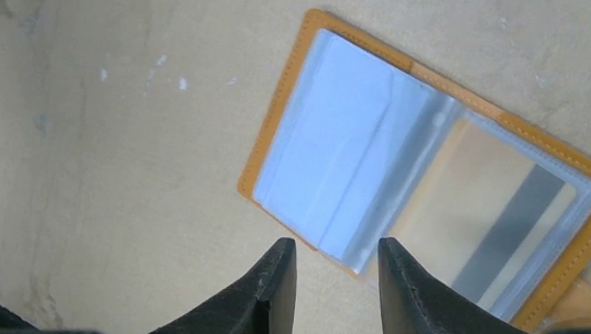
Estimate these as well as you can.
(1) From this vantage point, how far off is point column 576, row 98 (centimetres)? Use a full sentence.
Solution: The z-distance from the camera to point column 576, row 98 is 17.2 centimetres.
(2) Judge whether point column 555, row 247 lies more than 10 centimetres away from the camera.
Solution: Yes
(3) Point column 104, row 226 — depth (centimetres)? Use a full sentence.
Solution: Point column 104, row 226 has a depth from the camera of 34.5 centimetres.
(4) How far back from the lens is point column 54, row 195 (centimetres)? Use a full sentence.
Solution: The estimated depth of point column 54, row 195 from the camera is 37.4 centimetres.
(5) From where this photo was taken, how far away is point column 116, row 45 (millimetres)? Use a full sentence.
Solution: Point column 116, row 45 sits 314 millimetres from the camera.
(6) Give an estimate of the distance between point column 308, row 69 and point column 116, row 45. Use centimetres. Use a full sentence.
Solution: In the real scene, point column 308, row 69 and point column 116, row 45 are separated by 14.6 centimetres, point to point.
